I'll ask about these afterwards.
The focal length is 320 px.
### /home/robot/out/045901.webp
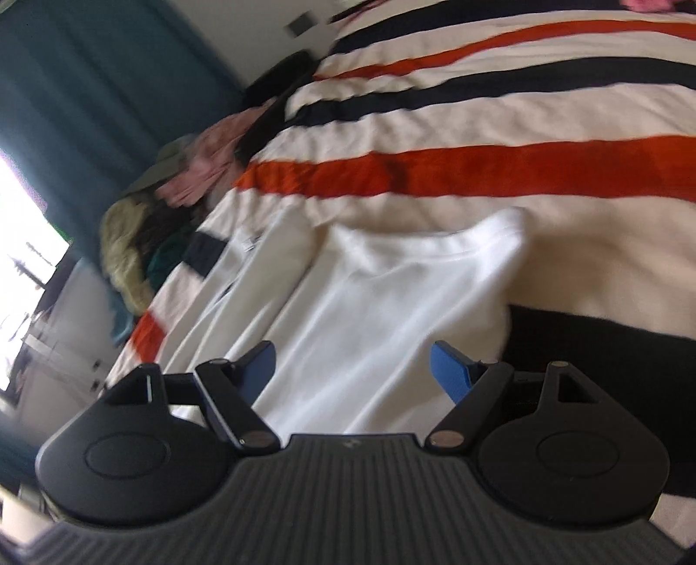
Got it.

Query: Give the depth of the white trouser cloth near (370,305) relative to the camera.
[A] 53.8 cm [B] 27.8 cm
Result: B
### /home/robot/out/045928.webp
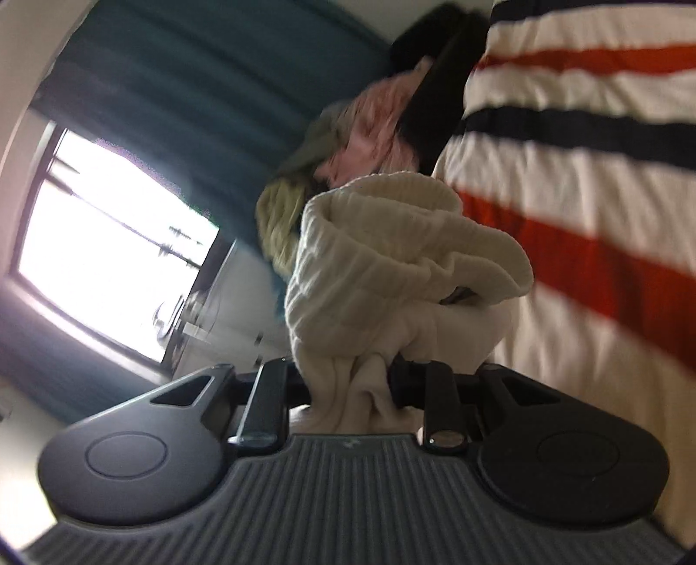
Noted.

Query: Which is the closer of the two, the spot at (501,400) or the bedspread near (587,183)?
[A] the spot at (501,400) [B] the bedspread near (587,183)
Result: A
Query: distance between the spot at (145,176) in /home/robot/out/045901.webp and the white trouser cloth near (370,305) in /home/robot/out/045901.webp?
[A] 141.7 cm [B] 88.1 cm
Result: A
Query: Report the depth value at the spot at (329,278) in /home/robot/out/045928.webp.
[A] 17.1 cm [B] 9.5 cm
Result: B
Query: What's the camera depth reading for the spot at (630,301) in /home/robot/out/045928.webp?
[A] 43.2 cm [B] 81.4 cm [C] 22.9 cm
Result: C
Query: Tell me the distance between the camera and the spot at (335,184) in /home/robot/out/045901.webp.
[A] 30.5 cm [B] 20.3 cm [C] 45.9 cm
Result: C
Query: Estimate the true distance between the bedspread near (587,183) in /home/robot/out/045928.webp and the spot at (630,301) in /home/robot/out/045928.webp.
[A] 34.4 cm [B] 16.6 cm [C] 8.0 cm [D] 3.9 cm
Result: B
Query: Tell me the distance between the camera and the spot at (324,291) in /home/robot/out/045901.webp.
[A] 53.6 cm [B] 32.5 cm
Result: B
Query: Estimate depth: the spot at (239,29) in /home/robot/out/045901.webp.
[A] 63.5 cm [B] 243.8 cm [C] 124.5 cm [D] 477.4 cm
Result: C
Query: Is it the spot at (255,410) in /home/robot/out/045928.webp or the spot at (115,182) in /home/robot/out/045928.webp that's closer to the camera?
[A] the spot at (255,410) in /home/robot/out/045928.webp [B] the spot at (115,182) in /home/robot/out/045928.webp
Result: A
